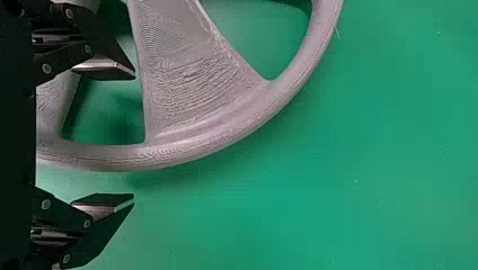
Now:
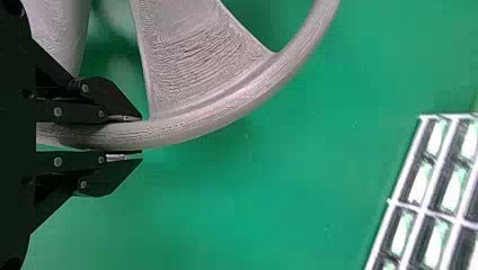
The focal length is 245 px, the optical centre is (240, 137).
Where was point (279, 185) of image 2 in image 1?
[396, 247]
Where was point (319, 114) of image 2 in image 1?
[455, 155]
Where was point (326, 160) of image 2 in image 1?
[465, 218]
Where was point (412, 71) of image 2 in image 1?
out of view
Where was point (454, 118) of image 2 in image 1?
out of view
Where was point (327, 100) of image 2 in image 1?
[467, 137]
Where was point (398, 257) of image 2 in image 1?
out of view
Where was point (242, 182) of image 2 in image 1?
[349, 241]
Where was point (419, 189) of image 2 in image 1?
out of view
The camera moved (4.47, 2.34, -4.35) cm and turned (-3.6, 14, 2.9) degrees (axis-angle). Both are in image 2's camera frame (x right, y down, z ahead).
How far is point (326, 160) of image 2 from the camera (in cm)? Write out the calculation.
Same point in image 1: (465, 218)
Lens distortion: small
Without the rotation = (465, 218) rotated by (3.6, -14, -2.9) degrees = (374, 182)
Disparity in x = 374 − 326 = 48 px
Pixels from centre = 374 − 240 = 134 px
Depth = (focal length × move right − pixels from centre × move ahead) ÷ disparity = (245 × 4.47 − 134 × (-4.35)) ÷ 48 = (1095.15 − (-582.9)) ÷ 48 = 1678.05 ÷ 48 = 35.0 cm
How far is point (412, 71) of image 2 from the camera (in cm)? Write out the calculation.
Same point in image 1: out of view, so can't triangulate
Depth ≈ 41.1 cm
